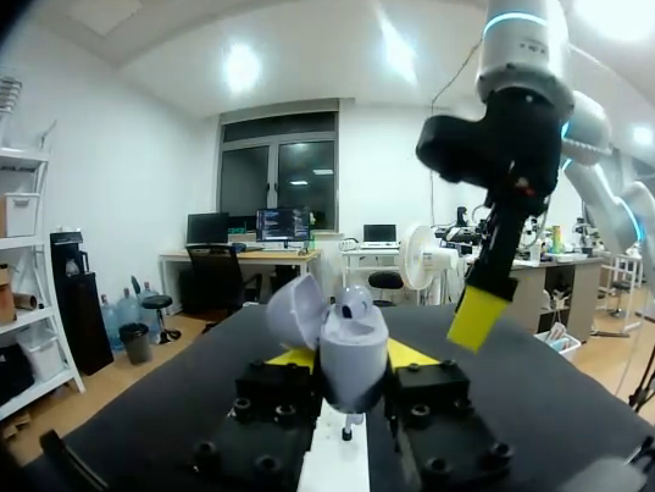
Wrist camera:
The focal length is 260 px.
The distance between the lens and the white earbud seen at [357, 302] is 10.9cm.
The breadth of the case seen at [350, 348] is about 2.7cm.
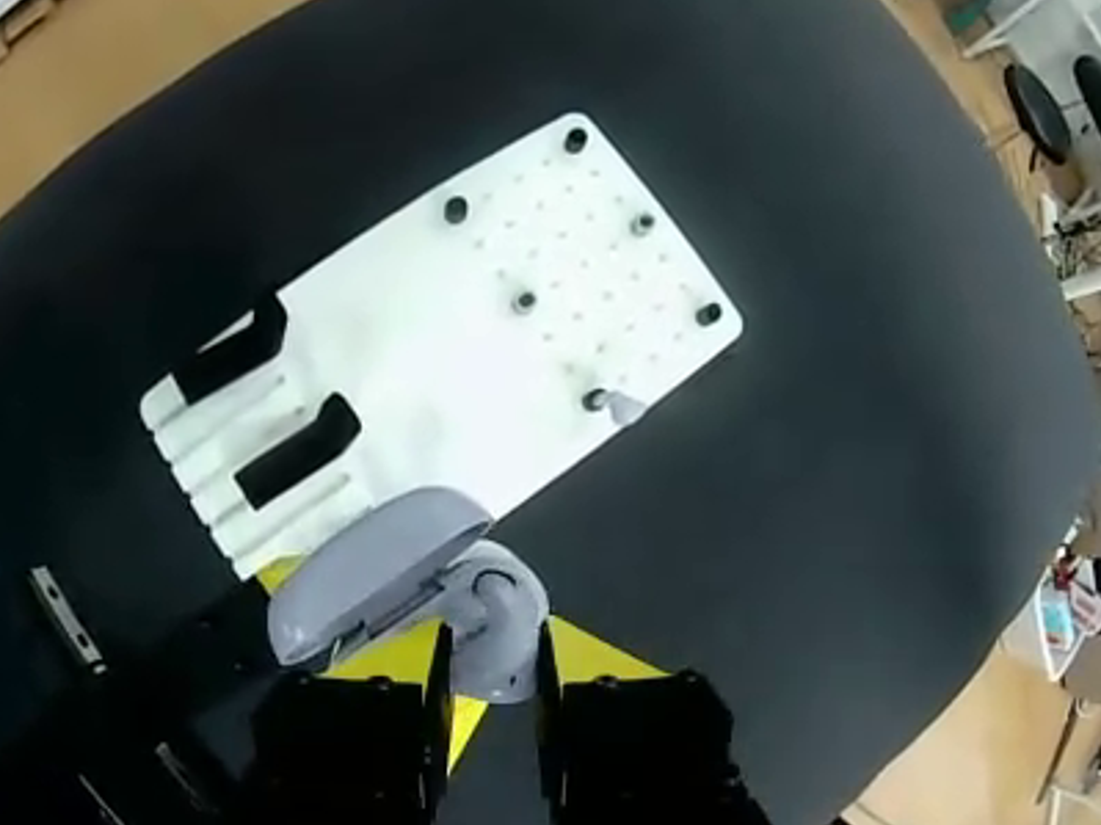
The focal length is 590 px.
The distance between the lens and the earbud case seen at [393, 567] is 9.4cm.
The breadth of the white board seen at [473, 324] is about 16.0cm.
